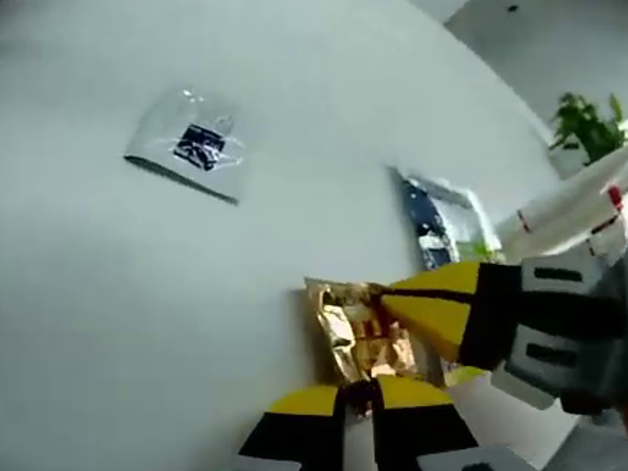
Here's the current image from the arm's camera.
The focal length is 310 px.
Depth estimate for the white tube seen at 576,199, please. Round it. 19cm.
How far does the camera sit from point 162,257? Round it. 11cm.
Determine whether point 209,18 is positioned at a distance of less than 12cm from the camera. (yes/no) No.
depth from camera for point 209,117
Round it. 16cm.
